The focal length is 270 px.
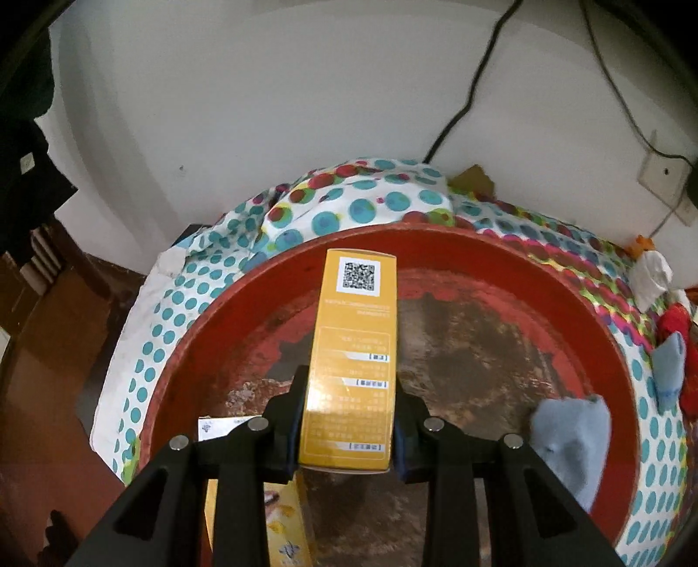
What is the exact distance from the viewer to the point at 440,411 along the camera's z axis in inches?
5.81

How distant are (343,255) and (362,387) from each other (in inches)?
2.18

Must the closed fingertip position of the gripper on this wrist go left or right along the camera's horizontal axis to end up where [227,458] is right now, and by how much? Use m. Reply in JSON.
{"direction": "left", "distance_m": 0.031}

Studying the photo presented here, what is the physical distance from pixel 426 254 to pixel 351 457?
165mm

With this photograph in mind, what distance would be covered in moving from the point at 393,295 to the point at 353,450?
6.0 centimetres

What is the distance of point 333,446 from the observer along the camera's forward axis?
0.078m

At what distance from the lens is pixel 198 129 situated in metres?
0.328

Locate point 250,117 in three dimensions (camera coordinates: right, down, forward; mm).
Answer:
(-135, -260, 299)

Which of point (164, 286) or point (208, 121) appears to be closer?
point (208, 121)

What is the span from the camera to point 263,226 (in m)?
0.263

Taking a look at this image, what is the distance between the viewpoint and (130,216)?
0.606m

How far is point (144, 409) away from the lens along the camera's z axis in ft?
0.928

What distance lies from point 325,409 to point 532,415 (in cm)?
13.5

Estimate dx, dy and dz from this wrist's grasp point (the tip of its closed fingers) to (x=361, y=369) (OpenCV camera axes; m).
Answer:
(0.006, -0.011, -0.039)

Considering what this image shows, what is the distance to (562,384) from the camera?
146 millimetres

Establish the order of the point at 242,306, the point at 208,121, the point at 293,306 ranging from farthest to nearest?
the point at 208,121
the point at 293,306
the point at 242,306

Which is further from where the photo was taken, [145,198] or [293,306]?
[145,198]

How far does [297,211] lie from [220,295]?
0.437 ft

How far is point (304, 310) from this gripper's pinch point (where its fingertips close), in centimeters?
7.5

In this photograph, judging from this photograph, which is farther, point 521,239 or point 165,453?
point 521,239

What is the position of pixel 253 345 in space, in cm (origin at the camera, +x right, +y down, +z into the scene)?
(-6.4, 3.2, 17.9)

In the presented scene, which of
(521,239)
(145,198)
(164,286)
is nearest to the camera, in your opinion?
(521,239)

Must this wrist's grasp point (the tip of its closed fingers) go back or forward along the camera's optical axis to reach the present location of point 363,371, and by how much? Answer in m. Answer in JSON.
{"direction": "back", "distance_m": 0.039}

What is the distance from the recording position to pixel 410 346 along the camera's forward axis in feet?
0.576

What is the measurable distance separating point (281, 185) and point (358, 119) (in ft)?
0.531

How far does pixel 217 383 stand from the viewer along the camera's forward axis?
15.8cm

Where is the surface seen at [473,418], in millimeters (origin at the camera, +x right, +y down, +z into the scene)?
(81, 74, 143)
